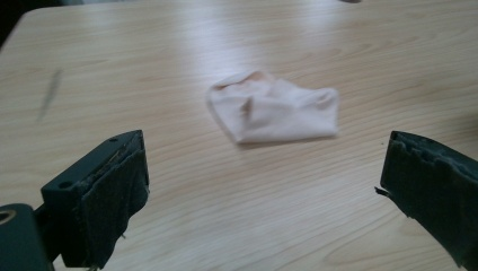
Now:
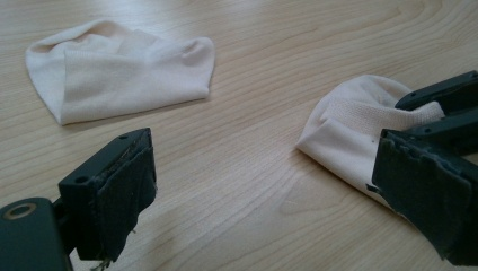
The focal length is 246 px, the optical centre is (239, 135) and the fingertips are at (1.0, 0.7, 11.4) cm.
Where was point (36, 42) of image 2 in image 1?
[215, 83]
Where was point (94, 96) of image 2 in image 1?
[263, 126]
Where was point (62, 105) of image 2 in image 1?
[242, 130]
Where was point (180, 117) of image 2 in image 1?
[316, 149]
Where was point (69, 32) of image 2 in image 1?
[234, 77]
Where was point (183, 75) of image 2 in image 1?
[317, 117]
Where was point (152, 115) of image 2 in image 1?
[296, 144]
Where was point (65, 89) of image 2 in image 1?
[245, 120]
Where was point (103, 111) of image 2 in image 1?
[267, 137]
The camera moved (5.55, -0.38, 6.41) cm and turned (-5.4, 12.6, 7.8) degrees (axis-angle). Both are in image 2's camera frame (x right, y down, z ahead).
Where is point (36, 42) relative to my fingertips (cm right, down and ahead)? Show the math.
In image 1: (215, 83)
Lens distortion: small
Without the rotation = (215, 83) rotated by (5.4, -12.6, -7.8) degrees = (148, 63)
Disparity in x = 148 − 36 = 112 px
Pixels from centre = 148 − 239 = -91 px
Depth = (focal length × move right − pixels from centre × move ahead) ÷ disparity = (246 × 5.55 − (-91) × 6.41) ÷ 112 = (1365.3 − (-583.31)) ÷ 112 = 1948.61 ÷ 112 = 17.4 cm
Right of the camera ≈ -14.5 cm
Down from the camera ≈ -6.7 cm
Offset = (right, down, depth) − fingertips = (-14.5, -6.7, 17.4) − (1.0, 0.7, 11.4) = (-15.5, -7.4, 6.0) cm
If I closed now, would that point be between the fingertips? no
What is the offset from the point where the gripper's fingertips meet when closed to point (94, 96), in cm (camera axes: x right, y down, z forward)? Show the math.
In image 1: (263, 126)
Lens distortion: small
Without the rotation = (263, 126) rotated by (5.4, -12.6, -7.8) degrees = (206, 103)
Disparity in x = 206 − 94 = 112 px
Pixels from centre = 206 − 239 = -33 px
Depth = (focal length × move right − pixels from centre × move ahead) ÷ disparity = (246 × 5.55 − (-33) × 6.41) ÷ 112 = (1365.3 − (-211.53)) ÷ 112 = 1576.83 ÷ 112 = 14.1 cm
Right of the camera = (x − centre x) × depth ÷ focal length = (94 − 239) × 14.1 ÷ 246 = -8.3 cm
Down from the camera = (y − centre y) × depth ÷ focal length = (96 − 135) × 14.1 ÷ 246 = -2.2 cm
Offset = (right, down, depth) − fingertips = (-8.3, -2.2, 14.1) − (1.0, 0.7, 11.4) = (-9.3, -2.9, 2.7) cm
If I closed now, would that point be between the fingertips? no
